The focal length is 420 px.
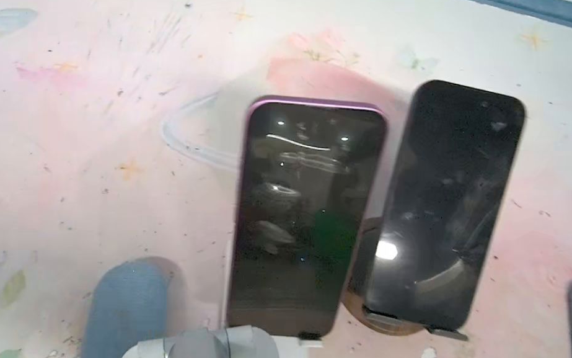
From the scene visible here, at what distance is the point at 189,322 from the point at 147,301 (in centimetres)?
4.5

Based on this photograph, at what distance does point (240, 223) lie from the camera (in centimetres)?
23.2

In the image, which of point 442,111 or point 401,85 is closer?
point 442,111

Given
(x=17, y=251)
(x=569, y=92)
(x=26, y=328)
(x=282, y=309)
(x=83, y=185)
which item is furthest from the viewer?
(x=569, y=92)

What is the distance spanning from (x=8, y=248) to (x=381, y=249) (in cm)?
29.2

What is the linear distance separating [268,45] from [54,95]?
0.229 metres

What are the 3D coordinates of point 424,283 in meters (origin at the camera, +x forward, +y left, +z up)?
(0.296, -0.091, -0.068)

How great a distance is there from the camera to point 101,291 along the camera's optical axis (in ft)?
0.935

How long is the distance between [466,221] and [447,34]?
293 millimetres

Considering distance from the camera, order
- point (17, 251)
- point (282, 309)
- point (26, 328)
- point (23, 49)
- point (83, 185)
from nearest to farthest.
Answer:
point (282, 309) < point (26, 328) < point (17, 251) < point (83, 185) < point (23, 49)

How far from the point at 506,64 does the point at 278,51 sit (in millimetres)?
250

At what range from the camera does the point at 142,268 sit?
0.294 m

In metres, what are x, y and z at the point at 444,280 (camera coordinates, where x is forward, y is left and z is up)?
(0.297, -0.103, -0.066)

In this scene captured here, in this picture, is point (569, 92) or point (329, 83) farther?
point (569, 92)

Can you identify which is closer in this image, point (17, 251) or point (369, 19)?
point (17, 251)

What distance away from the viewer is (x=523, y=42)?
0.534 meters

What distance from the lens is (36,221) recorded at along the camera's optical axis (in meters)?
0.326

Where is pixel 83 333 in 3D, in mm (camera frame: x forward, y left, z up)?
(291, 156, -111)

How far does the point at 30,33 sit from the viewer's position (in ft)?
1.385

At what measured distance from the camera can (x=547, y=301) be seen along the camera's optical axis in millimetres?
379

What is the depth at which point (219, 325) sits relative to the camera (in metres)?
0.314

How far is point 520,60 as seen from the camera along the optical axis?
1.701ft

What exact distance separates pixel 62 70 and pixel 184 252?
0.747ft
